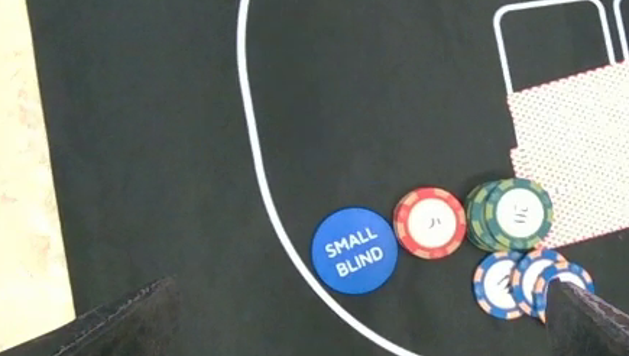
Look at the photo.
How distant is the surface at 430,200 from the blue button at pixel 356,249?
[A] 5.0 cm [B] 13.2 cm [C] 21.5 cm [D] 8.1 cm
A
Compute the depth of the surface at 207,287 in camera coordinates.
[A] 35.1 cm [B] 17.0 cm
A
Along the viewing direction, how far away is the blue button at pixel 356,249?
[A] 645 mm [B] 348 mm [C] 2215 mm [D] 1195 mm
B
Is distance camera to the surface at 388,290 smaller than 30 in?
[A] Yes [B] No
A
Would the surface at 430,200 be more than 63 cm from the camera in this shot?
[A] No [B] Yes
A
